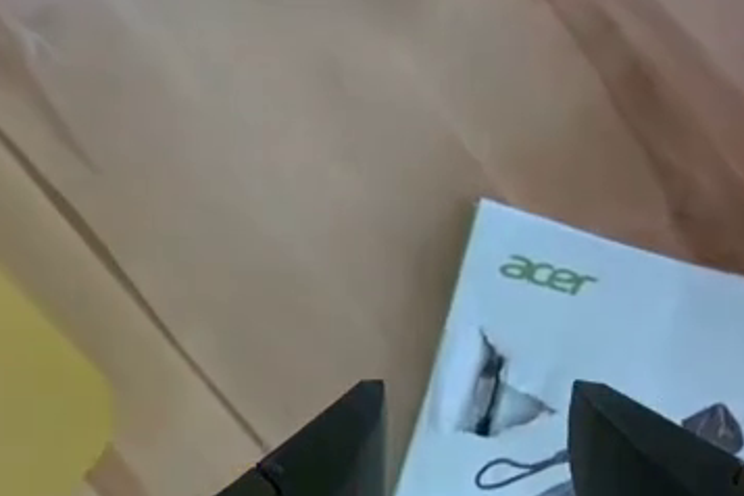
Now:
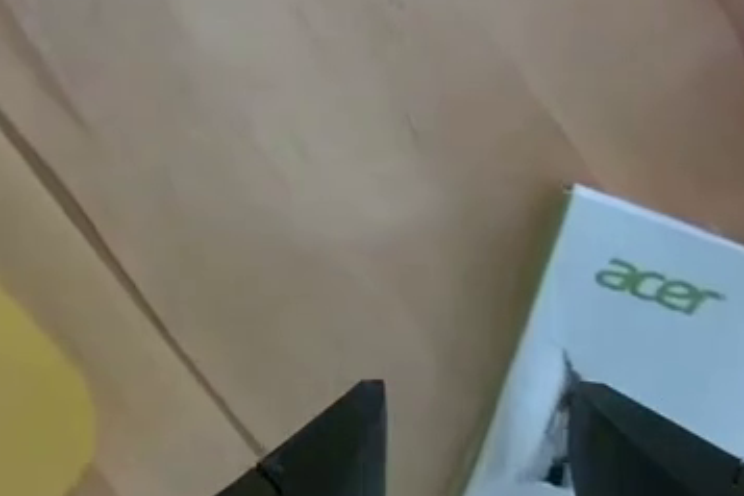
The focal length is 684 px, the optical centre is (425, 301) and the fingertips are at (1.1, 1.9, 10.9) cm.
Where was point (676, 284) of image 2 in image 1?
[562, 272]
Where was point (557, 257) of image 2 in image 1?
[469, 255]
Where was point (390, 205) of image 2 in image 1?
[340, 220]
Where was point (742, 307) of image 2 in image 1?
[613, 287]
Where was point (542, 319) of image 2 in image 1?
[462, 304]
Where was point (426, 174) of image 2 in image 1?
[367, 195]
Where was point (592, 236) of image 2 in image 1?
[496, 238]
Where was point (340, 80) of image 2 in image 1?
[298, 125]
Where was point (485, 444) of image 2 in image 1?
[424, 404]
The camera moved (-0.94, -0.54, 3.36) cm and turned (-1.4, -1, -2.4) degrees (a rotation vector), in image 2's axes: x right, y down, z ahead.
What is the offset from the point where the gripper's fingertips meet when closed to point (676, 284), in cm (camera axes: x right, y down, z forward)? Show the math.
Same point in image 1: (562, 272)
Lens distortion: small
Corrected for the turn = (562, 272) rotated by (1.4, 1, 2.4) degrees = (576, 261)
Parallax in x = 576 − 676 = -100 px
Pixels from centre = 576 − 425 = 151 px
Depth = (focal length × move right − pixels from centre × move ahead) / parallax = (684 × (-0.94) − 151 × 3.36) / (-100) = (-642.96 − 507.36) / (-100) = -1150.32 / (-100) = 11.5 cm
Right of the camera = (x − centre x) × depth / focal length = (676 − 425) × 11.5 / 684 = 4.2 cm
Down from the camera = (y − centre y) × depth / focal length = (284 − 301) × 11.5 / 684 = -0.3 cm
From the fingertips = (right, down, depth) − fingertips = (4.2, -0.3, 11.5) − (1.1, 1.9, 10.9) = (3.1, -2.2, 0.6) cm
Would the fingertips close on that exact spot? no
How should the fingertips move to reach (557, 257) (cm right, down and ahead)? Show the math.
Same point in image 1: (469, 255)
Lens distortion: small
Corrected for the turn = (469, 255) rotated by (1.4, 1, 2.4) degrees = (483, 240)
Parallax in x = 483 − 557 = -74 px
Pixels from centre = 483 − 425 = 58 px
Depth = (focal length × move right − pixels from centre × move ahead) / parallax = (684 × (-0.94) − 58 × 3.36) / (-74) = (-642.96 − 194.88) / (-74) = -837.84 / (-74) = 11.3 cm
Right of the camera = (x − centre x) × depth / focal length = (557 − 425) × 11.3 / 684 = 2.2 cm
Down from the camera = (y − centre y) × depth / focal length = (257 − 301) × 11.3 / 684 = -0.7 cm
From the fingertips = (right, down, depth) − fingertips = (2.2, -0.7, 11.3) − (1.1, 1.9, 10.9) = (1.1, -2.6, 0.4) cm
Would the fingertips close on that exact spot? no
